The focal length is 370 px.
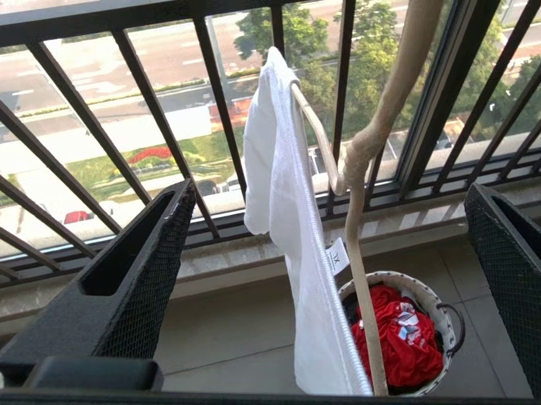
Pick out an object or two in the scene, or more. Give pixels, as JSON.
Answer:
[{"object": "hanger", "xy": [353, 238]}]

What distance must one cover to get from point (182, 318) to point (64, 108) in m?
0.756

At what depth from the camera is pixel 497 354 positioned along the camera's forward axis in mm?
1103

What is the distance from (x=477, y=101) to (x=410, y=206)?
0.387 meters

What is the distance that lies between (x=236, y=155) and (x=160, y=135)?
15.3 cm

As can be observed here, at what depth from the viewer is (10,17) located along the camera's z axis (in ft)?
1.720

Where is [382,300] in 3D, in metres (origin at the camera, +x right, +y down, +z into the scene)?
(0.315, 0.273, 0.994)

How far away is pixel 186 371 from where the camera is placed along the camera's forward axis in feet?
3.707

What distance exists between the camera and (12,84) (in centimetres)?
59.1

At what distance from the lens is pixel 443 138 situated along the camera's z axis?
3.087 ft

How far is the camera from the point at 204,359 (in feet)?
3.735

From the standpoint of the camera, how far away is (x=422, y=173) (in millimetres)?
1032

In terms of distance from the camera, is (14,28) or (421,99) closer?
(14,28)

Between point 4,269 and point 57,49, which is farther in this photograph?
point 4,269

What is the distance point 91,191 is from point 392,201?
0.798m

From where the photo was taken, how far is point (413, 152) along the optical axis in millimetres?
954

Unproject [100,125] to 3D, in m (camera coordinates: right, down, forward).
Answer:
(-0.295, -0.134, 0.672)
